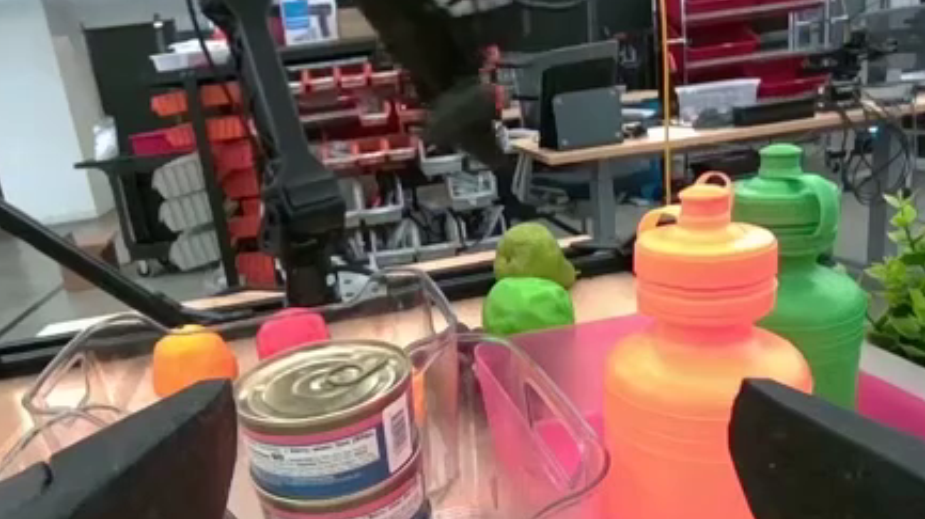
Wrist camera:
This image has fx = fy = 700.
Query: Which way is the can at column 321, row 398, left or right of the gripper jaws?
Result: left
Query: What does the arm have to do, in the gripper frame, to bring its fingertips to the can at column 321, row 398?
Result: left by 5.3 cm / down by 10.1 cm / forward by 17.6 cm
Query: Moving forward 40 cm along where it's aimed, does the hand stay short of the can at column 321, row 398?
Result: no
